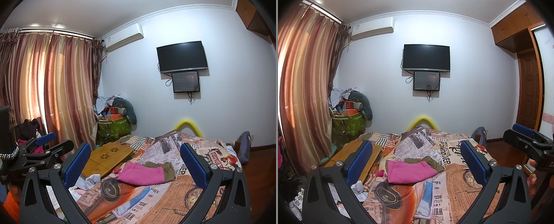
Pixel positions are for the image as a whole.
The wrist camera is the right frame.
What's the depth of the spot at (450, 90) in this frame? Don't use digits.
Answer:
Five feet.
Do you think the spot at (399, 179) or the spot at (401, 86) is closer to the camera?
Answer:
The spot at (399, 179).
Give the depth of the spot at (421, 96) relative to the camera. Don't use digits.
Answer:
Five feet.
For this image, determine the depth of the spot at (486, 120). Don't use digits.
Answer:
Six feet.
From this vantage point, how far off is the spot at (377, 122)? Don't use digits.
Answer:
Six feet.
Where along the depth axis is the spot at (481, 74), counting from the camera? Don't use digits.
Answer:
Five feet.
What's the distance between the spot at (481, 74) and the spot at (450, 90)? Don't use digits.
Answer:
Two feet.
